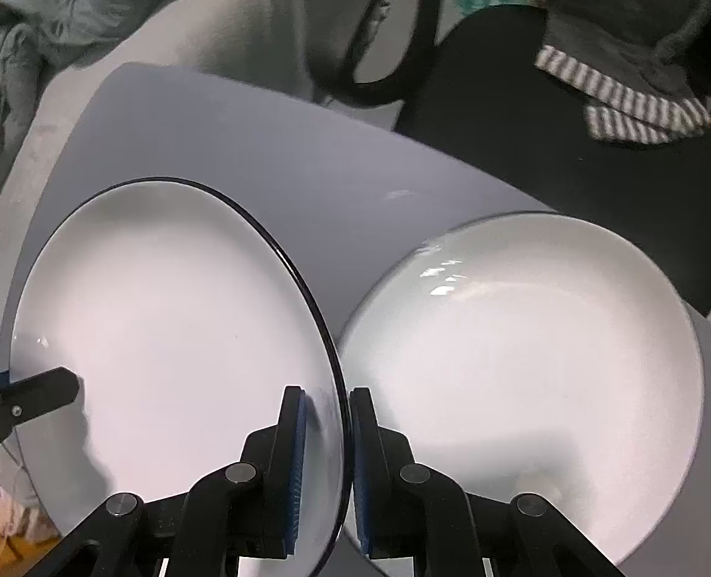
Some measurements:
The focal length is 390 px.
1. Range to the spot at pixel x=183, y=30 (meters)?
Estimated at 0.543 m.
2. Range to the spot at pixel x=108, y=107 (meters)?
Estimated at 0.242 m.
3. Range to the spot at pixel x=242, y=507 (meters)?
Estimated at 0.069 m.
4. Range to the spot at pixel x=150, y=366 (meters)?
Estimated at 0.138 m.
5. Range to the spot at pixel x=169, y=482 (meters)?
Estimated at 0.133 m.
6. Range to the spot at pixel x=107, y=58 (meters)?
Estimated at 0.583 m.
